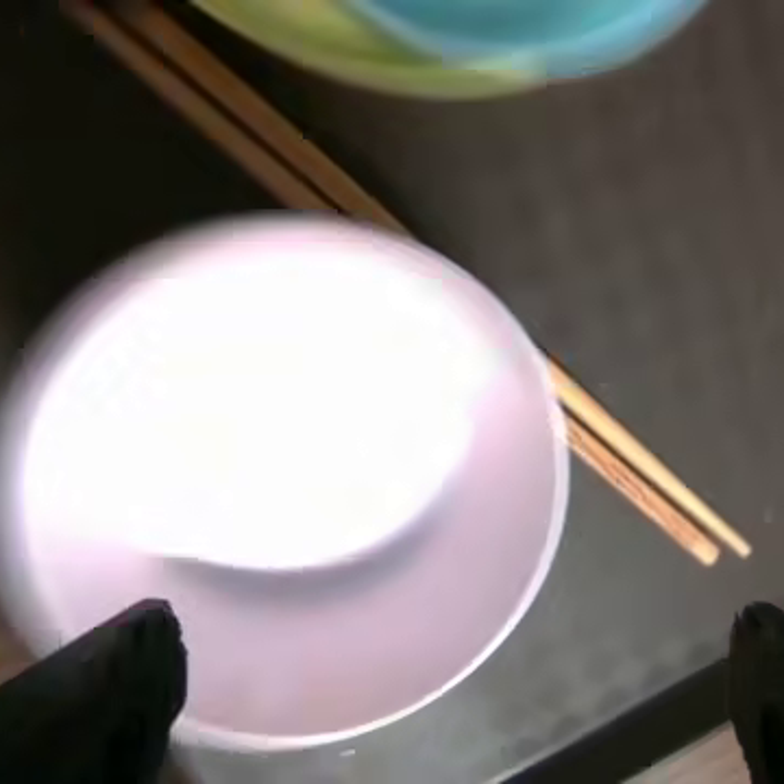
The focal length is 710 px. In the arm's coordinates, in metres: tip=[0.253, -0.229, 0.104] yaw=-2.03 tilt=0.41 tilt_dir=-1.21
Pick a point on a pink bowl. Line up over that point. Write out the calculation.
Pink bowl: pixel (279, 480)
Spot straight below the gripper: (343, 467)
Offset right in the image: about -0.017 m
Offset up in the image: about -0.003 m
Image right, in the arm's axes = (cos(yaw), sin(yaw)) = (cos(-2.03), sin(-2.03)) = (-0.443, -0.896)
Image up, in the arm's axes = (-sin(yaw), cos(yaw)) = (0.896, -0.443)
Move = offset right * image right + offset up * image up = -0.017 * (-0.443, -0.896) + (-0.003) * (0.896, -0.443) = (0.005, 0.017) m
New position = tip + move = (0.253, -0.229) + (0.005, 0.017) = (0.258, -0.212) m
Distance to move = sqrt(0.005^2 + 0.017^2) = 0.018 m
Lined up already (within 0.02 m)? 0.018 < 0.02, so yes
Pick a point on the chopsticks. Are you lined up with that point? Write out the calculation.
Chopsticks: pixel (628, 462)
Spot straight below the gripper: (343, 467)
Offset right in the image: about 0.093 m
Offset up in the image: about -0.009 m
Image right, in the arm's axes = (cos(yaw), sin(yaw)) = (cos(-2.03), sin(-2.03)) = (-0.443, -0.896)
Image up, in the arm's axes = (-sin(yaw), cos(yaw)) = (0.896, -0.443)
Move = offset right * image right + offset up * image up = 0.093 * (-0.443, -0.896) + (-0.009) * (0.896, -0.443) = (-0.049, -0.079) m
New position = tip + move = (0.253, -0.229) + (-0.049, -0.079) = (0.204, -0.308) m
Distance to move = sqrt((-0.049)^2 + (-0.079)^2) = 0.093 m
Lined up (within 0.02 m)? 0.093 >= 0.02, so no
